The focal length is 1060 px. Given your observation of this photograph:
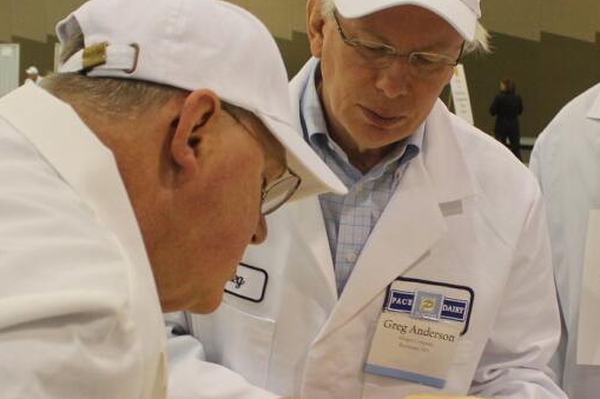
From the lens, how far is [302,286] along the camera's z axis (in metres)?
1.54

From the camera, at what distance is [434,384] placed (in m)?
1.52

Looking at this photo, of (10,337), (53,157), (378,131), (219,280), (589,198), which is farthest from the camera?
(589,198)

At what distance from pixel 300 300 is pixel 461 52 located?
16.6 inches

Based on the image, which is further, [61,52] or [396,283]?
[396,283]

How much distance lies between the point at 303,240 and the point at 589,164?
0.58 metres

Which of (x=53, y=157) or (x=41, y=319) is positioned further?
(x=53, y=157)

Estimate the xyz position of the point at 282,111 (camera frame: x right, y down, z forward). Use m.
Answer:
(-0.01, -0.07, 0.90)

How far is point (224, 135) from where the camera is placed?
85 cm

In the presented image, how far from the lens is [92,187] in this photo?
2.43 ft

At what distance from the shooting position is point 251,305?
1575 mm

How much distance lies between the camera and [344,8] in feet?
4.71

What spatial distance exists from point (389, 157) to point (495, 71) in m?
13.6

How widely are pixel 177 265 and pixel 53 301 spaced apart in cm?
25

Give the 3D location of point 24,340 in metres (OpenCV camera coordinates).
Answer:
(-0.15, 0.08, 0.58)

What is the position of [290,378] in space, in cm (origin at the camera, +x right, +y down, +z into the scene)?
(-1, 27, 156)

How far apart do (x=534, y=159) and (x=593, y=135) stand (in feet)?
0.43

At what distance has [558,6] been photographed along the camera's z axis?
46.0 ft

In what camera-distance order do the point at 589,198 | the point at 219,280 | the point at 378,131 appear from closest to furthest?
the point at 219,280 → the point at 378,131 → the point at 589,198

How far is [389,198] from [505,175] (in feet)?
0.63

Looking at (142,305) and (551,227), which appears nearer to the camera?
(142,305)

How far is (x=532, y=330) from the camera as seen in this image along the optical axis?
160 centimetres

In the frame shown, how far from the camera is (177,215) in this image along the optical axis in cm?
82
